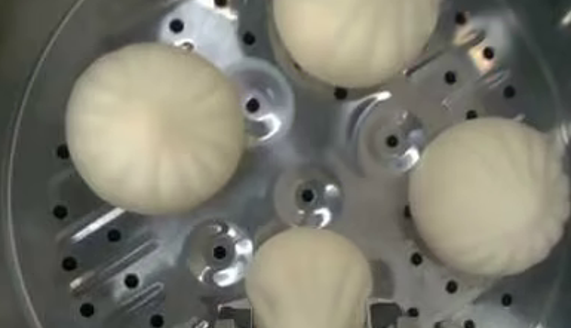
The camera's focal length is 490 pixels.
(1) Please tell me the depth of the surface at [163, 324] as seen from the camera.
Solution: 23.8 centimeters.
(2) How long would a straight line from the surface at [482, 201] to the tray located at [318, 141] be?
Solution: It comes to 8.5 centimeters.
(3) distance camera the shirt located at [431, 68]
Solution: I can't spot any shirt.
